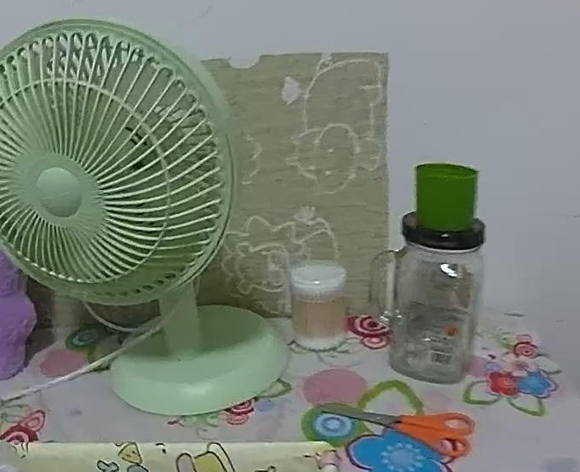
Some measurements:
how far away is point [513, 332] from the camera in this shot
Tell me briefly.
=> About 53.4 cm.
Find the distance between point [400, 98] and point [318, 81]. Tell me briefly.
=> Close to 8.4 cm.
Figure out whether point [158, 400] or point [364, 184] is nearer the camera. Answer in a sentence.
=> Point [158, 400] sits closer.
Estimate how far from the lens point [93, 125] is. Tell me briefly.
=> About 31.1 cm.
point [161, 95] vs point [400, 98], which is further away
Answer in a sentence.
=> Point [400, 98] is the farther one.
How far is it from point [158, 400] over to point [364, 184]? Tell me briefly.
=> 29.9 cm or so.
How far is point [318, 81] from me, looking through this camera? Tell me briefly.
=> 52.0 cm, roughly.
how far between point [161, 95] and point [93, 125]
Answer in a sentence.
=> They're about 4.7 cm apart.
